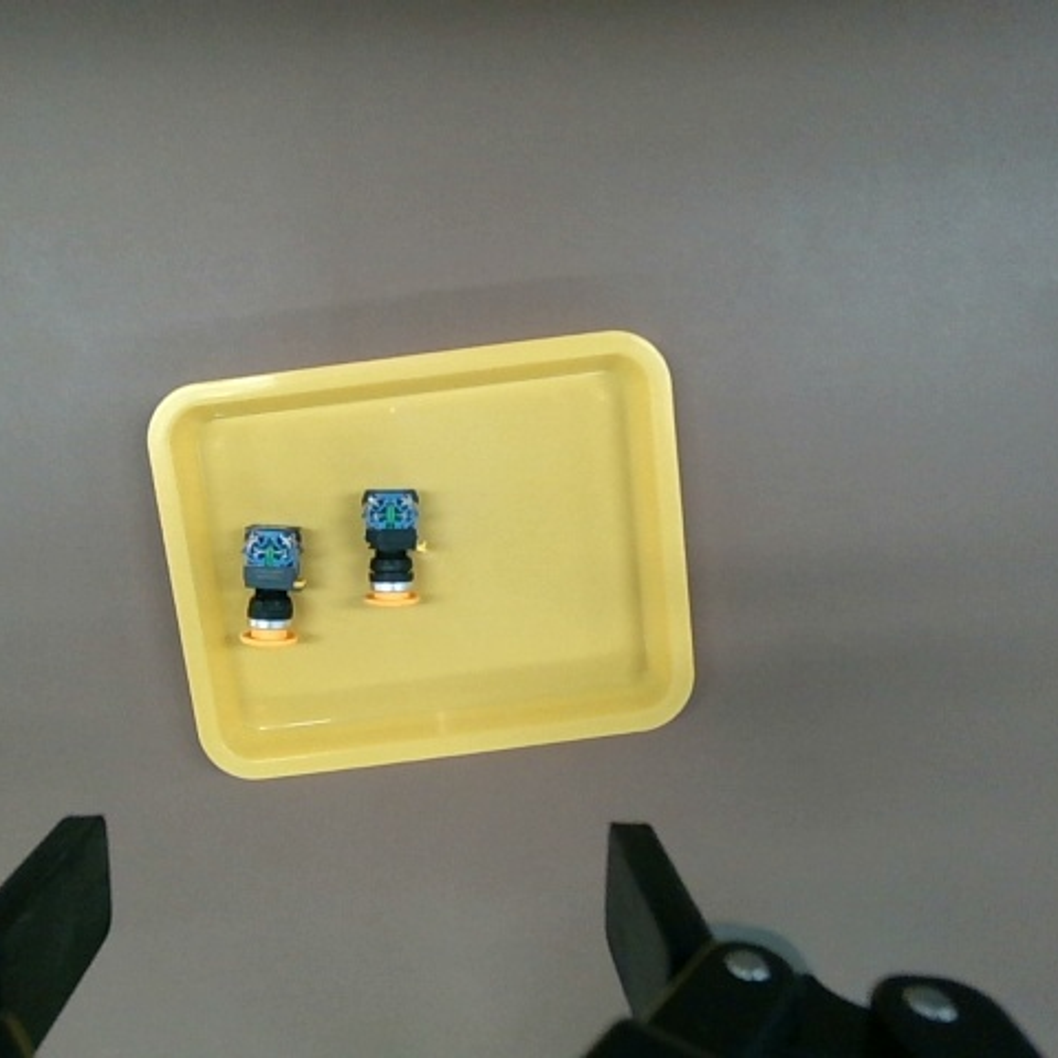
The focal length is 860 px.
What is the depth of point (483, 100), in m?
0.538
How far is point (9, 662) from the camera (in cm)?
58.9
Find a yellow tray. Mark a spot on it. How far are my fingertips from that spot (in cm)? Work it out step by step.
Where the fingertips would meet: pixel (368, 843), depth ≈ 16.4 cm
Yellow tray: pixel (547, 633), depth ≈ 59.0 cm
Forward = object depth - fingertip depth = 59.0 - 16.4 = 42.6 cm
Right of the fingertips ≈ 9.6 cm
Down from the fingertips ≈ 1.0 cm
Total distance = √(forward² + right² + down²) = √(42.6² + 9.6² + 1.0²) = 43.7 cm
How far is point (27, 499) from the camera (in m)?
0.572
